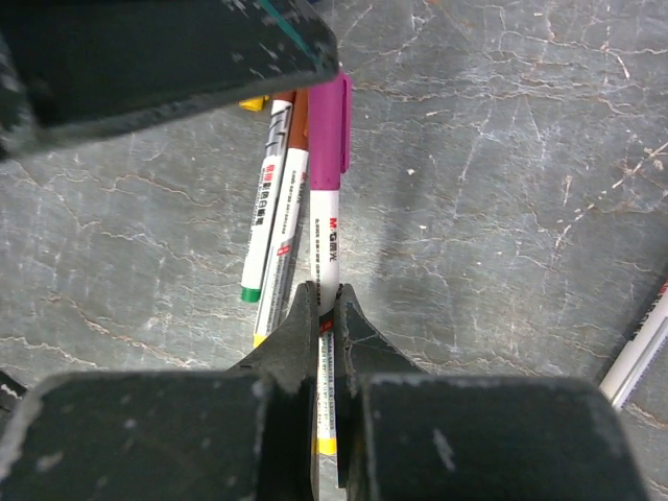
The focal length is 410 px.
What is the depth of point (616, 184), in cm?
16.4
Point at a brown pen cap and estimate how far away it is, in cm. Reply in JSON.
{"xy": [297, 140], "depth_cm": 19.1}
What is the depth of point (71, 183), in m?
0.244
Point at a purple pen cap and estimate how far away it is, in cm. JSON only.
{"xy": [330, 99], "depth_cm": 13.2}
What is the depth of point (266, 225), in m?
0.197
